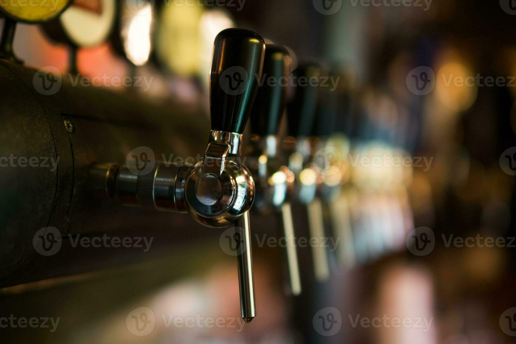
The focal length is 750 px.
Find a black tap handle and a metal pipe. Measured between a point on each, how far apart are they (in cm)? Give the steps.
Black tap handle: at (234, 78), depth ≈ 57.5 cm
Metal pipe: at (245, 268), depth ≈ 61.1 cm
Difference across the image ≈ 15.1 cm
Depth difference = 61.1 − 57.5 = 3.6 cm
Straight-line distance = √(difference across the image² + depth difference²) = √(15.1² + 3.6²) = 15.5 cm
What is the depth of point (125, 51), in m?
0.88
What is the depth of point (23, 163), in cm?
55.1
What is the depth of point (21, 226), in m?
0.56
